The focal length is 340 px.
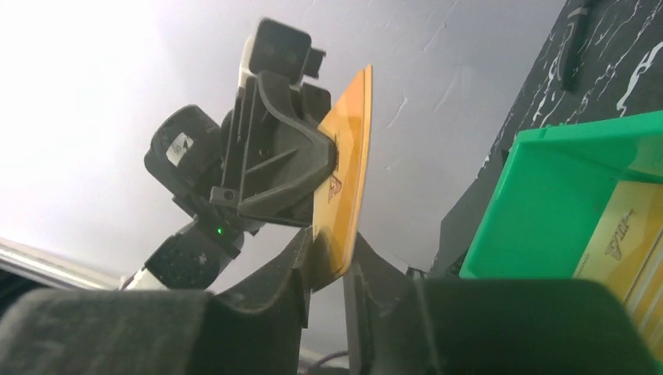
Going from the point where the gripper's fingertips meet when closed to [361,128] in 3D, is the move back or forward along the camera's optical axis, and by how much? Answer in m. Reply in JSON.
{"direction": "back", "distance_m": 0.028}

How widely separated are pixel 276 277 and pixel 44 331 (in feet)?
0.195

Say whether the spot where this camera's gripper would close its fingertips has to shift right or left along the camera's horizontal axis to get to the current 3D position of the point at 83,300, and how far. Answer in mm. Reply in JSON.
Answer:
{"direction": "left", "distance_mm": 17}

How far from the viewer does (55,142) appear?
666mm

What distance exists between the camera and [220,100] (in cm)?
59.0

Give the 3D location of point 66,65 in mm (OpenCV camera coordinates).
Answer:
(-482, -228, 608)

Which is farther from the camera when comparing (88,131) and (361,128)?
(88,131)

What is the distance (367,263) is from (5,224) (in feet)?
3.243

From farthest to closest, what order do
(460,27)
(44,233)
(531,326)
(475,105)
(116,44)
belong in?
(44,233) → (116,44) → (475,105) → (460,27) → (531,326)

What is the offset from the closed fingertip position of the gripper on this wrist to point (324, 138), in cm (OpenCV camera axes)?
(0.5, -4.1, 0.4)

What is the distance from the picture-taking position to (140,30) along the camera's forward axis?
56.6 centimetres

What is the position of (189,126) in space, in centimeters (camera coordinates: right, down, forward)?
(-12.0, -5.5, 28.5)

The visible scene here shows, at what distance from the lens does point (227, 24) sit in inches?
21.47

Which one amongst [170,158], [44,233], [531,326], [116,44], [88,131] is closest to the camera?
[531,326]

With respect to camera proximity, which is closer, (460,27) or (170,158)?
(170,158)

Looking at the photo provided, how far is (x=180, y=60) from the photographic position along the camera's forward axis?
57.6cm

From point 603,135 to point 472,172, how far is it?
16.72 inches

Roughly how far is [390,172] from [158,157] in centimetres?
39.5

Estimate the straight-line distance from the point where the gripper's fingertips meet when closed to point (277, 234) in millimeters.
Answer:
525

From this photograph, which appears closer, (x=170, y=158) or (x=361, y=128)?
(x=361, y=128)

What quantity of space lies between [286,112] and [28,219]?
842 mm

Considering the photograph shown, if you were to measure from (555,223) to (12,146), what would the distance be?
93.4cm

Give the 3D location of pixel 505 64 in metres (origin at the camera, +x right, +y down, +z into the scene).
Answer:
(0.262, -0.191, 0.508)

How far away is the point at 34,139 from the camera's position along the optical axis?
67.1 cm

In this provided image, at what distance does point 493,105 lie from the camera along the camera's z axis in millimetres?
530

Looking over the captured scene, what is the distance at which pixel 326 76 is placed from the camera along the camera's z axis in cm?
55.3

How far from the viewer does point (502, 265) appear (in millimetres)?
249
